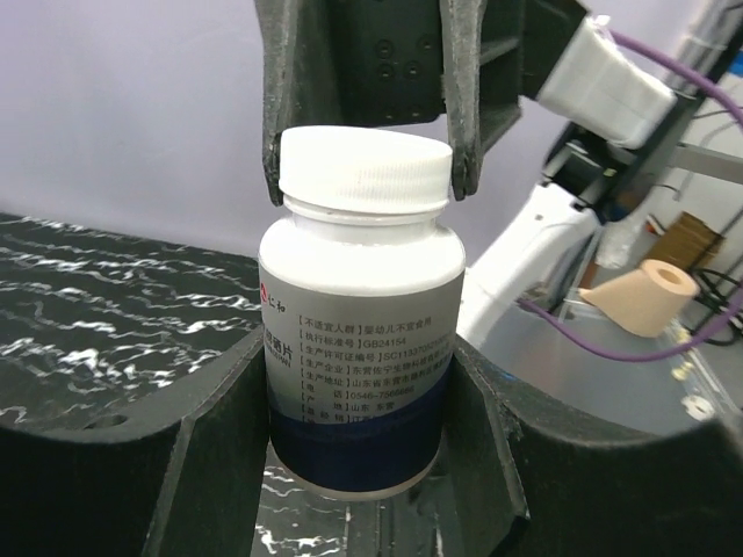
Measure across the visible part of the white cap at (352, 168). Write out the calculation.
Real size ≈ 3.5 cm
Endpoints: (280, 163), (449, 176)
Size in the image = sqrt((449 - 280)^2 + (176 - 163)^2) = 169 px
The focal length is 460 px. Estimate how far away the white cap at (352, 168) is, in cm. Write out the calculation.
Depth = focal length * real size / size in the image = 460 * 3.5 / 169 = 9.5 cm
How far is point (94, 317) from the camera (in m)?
0.616
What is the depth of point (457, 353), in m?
0.118
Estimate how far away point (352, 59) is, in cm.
16.5
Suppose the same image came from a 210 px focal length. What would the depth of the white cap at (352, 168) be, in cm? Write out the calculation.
Depth = focal length * real size / size in the image = 210 * 3.5 / 169 = 4.3 cm
